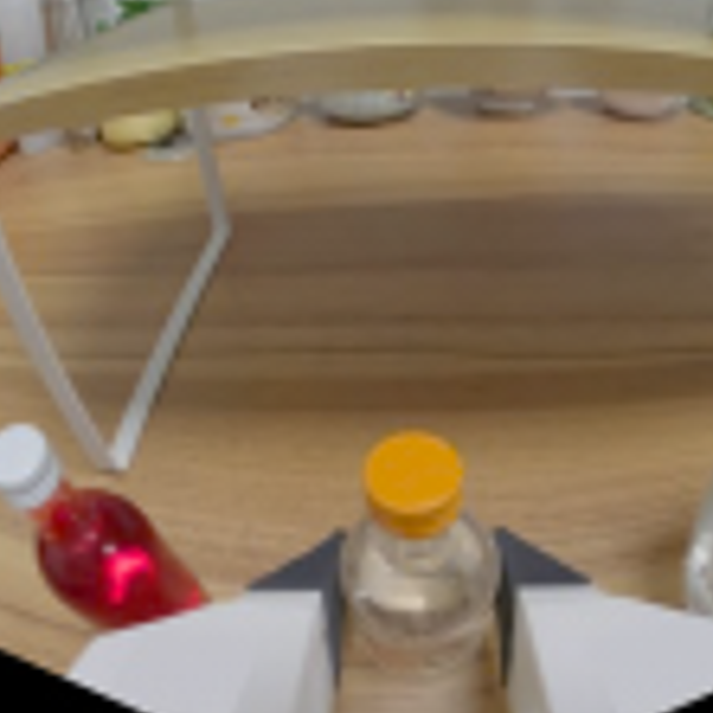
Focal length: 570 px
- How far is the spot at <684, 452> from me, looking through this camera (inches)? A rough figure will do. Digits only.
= 8
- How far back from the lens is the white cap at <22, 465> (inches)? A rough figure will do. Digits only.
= 4
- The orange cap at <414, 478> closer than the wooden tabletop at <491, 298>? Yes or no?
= yes
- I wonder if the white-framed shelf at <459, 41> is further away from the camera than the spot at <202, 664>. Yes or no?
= yes
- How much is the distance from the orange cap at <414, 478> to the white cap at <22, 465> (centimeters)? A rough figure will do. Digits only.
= 8
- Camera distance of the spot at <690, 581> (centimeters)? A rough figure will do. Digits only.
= 14
